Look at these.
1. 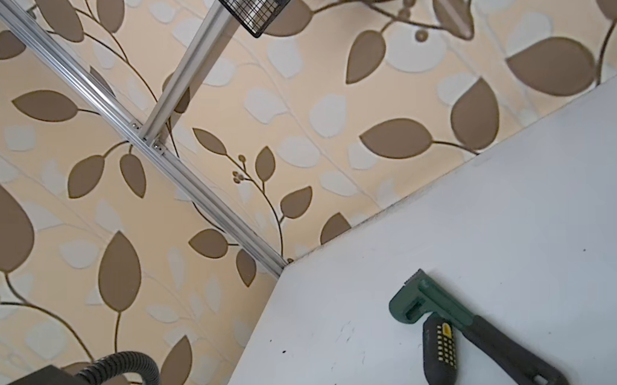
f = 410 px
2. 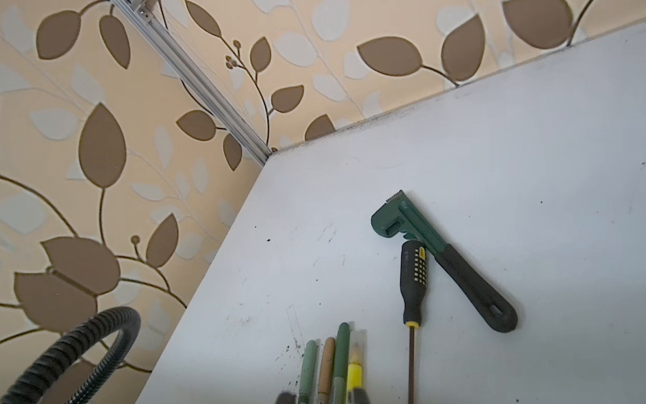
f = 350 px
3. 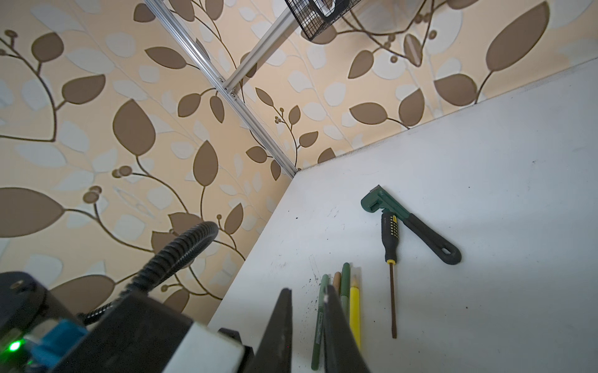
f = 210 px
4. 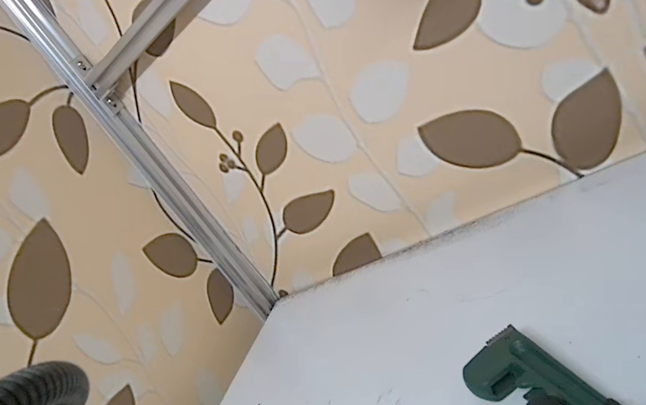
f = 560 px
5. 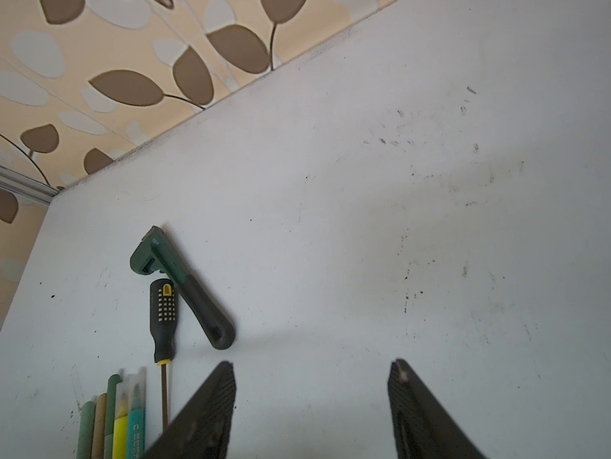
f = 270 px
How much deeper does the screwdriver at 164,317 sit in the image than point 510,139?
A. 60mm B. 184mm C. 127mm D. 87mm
D.
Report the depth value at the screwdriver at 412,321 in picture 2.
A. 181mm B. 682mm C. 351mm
C.
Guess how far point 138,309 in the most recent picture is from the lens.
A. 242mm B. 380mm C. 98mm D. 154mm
B.
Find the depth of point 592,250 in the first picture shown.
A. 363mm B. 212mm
A.
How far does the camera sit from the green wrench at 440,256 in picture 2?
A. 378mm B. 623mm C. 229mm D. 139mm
A.
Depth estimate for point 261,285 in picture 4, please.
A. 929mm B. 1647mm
A.
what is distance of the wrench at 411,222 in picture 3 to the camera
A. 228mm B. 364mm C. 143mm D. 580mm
B.
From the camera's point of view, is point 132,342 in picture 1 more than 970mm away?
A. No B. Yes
A.
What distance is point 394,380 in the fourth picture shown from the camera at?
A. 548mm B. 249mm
A.
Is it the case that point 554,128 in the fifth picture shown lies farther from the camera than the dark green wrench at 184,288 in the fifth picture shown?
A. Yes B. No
B.
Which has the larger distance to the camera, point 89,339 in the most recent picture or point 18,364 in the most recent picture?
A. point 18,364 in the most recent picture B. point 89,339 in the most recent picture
A.
